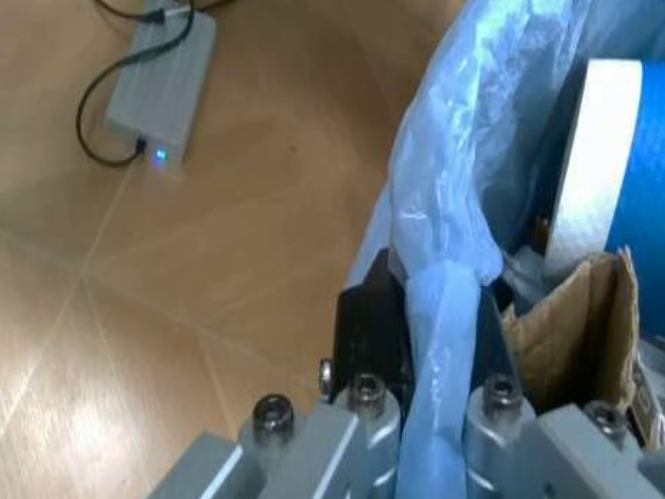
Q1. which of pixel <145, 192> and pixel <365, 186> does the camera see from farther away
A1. Pixel <365, 186>

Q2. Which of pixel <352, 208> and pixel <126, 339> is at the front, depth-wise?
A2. Pixel <126, 339>

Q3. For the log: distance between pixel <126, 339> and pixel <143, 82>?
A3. Approximately 361 millimetres

